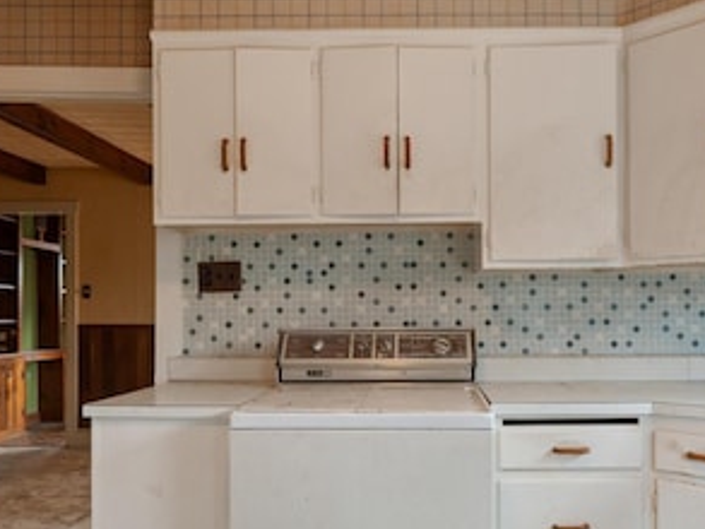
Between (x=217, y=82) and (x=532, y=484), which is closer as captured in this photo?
(x=532, y=484)

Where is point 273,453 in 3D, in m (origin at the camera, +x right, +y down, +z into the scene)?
(-0.19, 0.46, 1.75)

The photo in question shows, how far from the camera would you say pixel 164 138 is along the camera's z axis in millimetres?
2340

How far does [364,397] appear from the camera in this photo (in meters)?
2.01

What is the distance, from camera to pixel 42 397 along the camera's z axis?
720cm

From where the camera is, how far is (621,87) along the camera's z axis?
2207 millimetres

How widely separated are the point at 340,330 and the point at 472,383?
1.57 ft

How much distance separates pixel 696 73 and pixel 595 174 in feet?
1.30

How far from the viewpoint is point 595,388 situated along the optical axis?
84.2 inches

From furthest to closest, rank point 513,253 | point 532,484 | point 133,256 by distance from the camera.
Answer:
point 133,256 > point 513,253 > point 532,484

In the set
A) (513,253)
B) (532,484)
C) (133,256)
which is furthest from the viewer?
(133,256)

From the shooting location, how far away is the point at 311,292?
2523 millimetres

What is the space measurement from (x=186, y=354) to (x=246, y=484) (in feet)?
2.86

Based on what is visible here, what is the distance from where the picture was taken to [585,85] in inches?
87.0

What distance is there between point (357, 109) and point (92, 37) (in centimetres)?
109

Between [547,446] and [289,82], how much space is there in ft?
4.37

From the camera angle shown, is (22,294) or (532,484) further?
(22,294)

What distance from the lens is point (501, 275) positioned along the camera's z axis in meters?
2.44

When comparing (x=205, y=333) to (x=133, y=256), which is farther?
(x=133, y=256)

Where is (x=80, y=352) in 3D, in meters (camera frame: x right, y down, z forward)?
(-2.29, 0.77, 6.41)

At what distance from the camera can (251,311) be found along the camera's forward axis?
2.54m

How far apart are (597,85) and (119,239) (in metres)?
5.06

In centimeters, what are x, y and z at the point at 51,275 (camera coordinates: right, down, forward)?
(-290, 14, 743)
